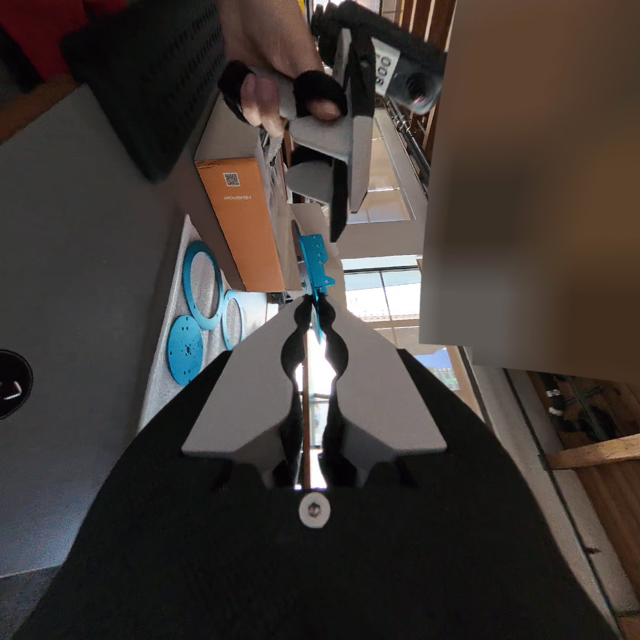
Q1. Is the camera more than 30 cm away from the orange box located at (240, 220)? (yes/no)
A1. Yes.

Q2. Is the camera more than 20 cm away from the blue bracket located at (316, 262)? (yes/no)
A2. No.

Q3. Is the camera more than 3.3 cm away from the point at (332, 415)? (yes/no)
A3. Yes.

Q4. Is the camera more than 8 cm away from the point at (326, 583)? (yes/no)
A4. No.

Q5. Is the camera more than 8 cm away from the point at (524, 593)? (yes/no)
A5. No.

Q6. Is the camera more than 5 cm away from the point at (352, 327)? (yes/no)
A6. Yes.

